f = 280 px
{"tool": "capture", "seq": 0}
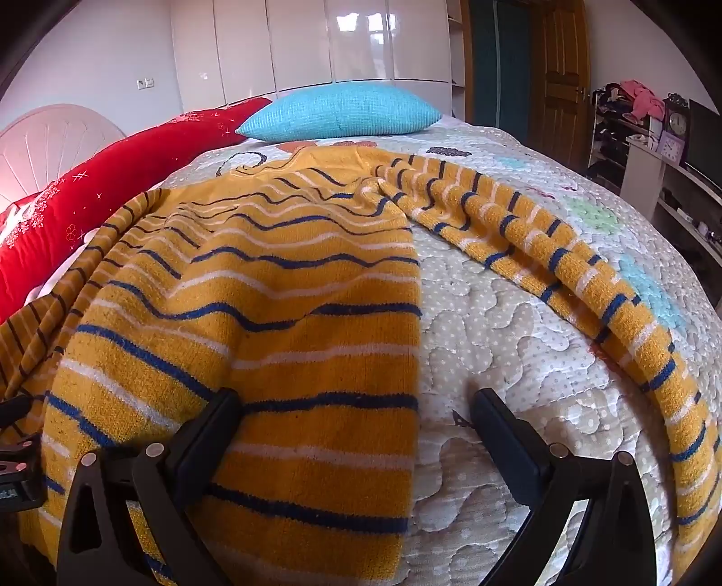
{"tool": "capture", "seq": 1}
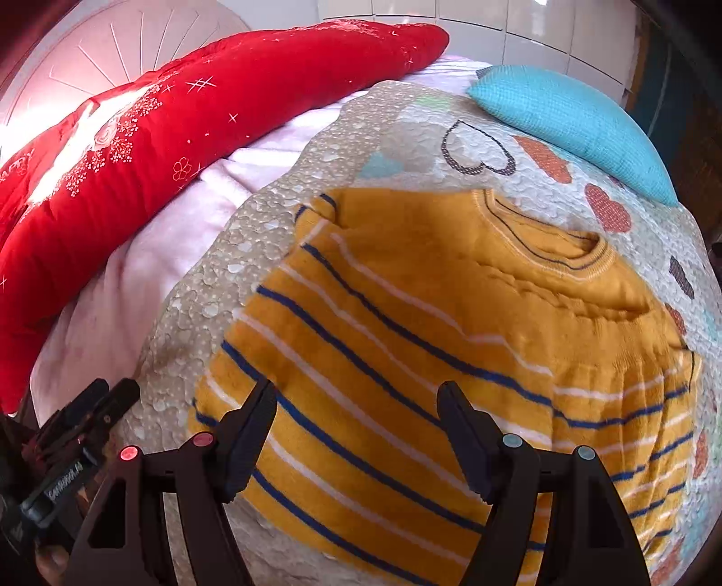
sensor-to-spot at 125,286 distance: 9.4 inches
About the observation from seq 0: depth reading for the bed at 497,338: 4.7 inches
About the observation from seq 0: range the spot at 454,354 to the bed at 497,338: 1.0 inches
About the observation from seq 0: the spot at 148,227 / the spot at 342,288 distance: 11.8 inches
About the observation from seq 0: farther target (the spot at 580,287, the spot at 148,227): The spot at 148,227
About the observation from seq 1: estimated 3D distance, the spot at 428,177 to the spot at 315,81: 11.4 inches
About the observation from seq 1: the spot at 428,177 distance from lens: 11.0 inches
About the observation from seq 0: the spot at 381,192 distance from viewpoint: 9.0 inches
